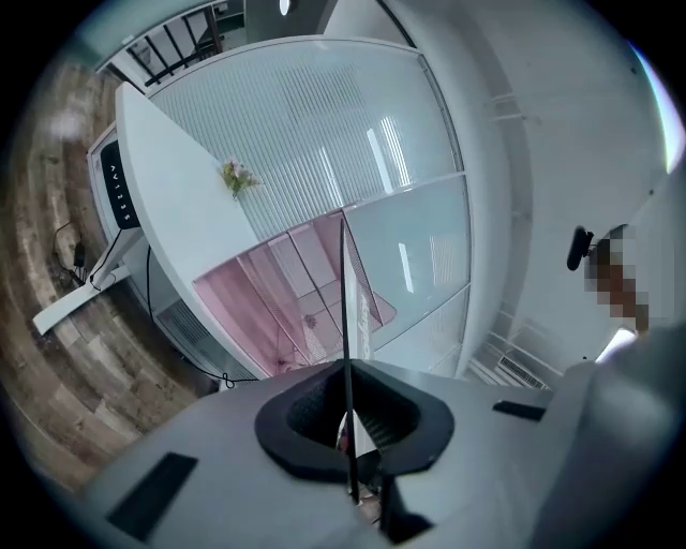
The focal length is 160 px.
Query: Who's farther from the camera here, pixel [445, 367] or pixel [352, 199]?
A) pixel [445, 367]
B) pixel [352, 199]
Result: A)
Query: How much distance separates the camera from pixel [316, 242]?
A) 228.4 cm
B) 48.4 cm
C) 81.2 cm
D) 136.2 cm
Result: C)
Query: Looking at this photo, what's the depth of pixel [287, 189]?
A) 43.4 cm
B) 110.2 cm
C) 69.1 cm
Result: C)
Query: distance camera pixel [388, 310]
A) 33.0 cm
B) 70.9 cm
Result: A)
Query: From the viewpoint of this shot, is pixel [283, 145] under 50 cm away?
A) Yes
B) No
Result: B)
Query: Give the 3D distance separating pixel [316, 242] and pixel [388, 310].
A) 59.0 cm
B) 30.3 cm
Result: A)
